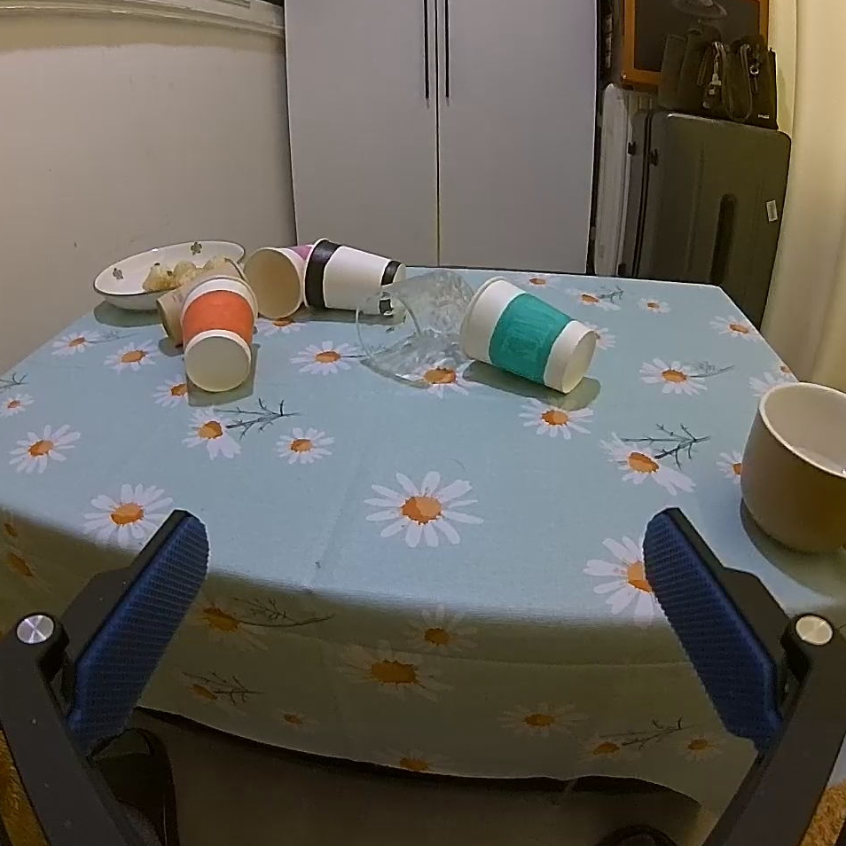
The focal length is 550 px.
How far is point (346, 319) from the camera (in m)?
0.551
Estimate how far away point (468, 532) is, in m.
0.292
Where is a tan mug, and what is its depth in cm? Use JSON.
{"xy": [795, 473], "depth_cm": 22.8}
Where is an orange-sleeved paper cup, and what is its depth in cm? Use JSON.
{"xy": [218, 312], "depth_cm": 42.7}
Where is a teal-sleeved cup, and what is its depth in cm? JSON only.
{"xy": [514, 332], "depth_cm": 40.7}
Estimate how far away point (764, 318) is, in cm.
120.3
